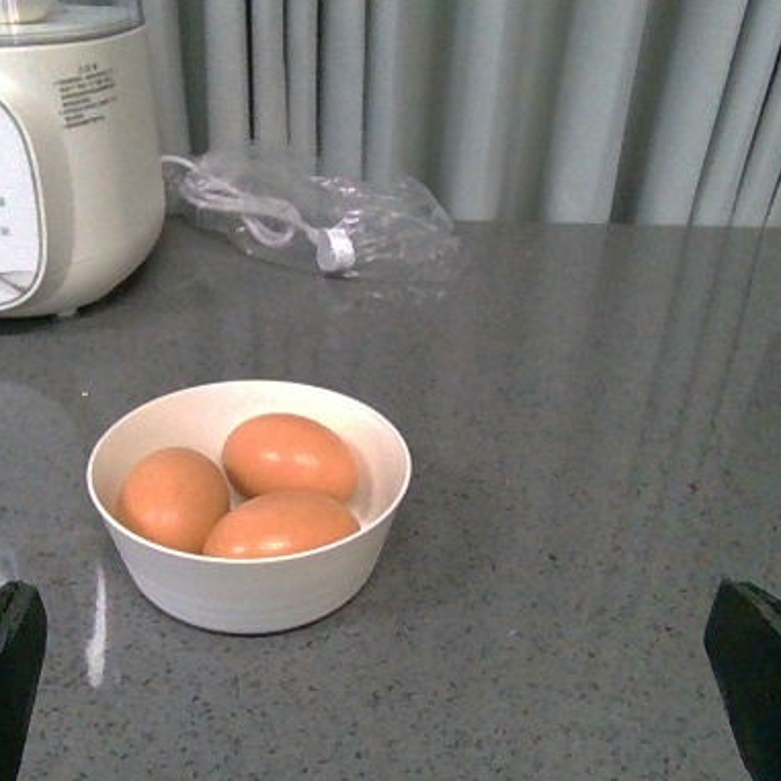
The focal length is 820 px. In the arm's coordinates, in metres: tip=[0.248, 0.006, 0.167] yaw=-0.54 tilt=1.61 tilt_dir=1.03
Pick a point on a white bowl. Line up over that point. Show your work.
White bowl: at (255, 585)
Going straight down, the gripper lands: below the picture
Offset right in the picture ~ -0.022 m
Offset up in the picture ~ 0.130 m
Picture right, in the arm's axes = (cos(yaw), sin(yaw)) = (cos(-0.54), sin(-0.54)) = (0.858, -0.514)
Picture up, in the arm's axes = (-sin(yaw), cos(yaw)) = (0.514, 0.858)
Move = offset right * picture right + offset up * picture up = -0.022 * (0.858, -0.514) + 0.130 * (0.514, 0.858) = (0.048, 0.123) m
Target = tip + move = (0.248, 0.006) + (0.048, 0.123) = (0.296, 0.129) m
Distance to move = sqrt(0.048**2 + 0.123**2) = 0.132 m
Lined up already (within 0.02 m)? 0.132 >= 0.02, so no
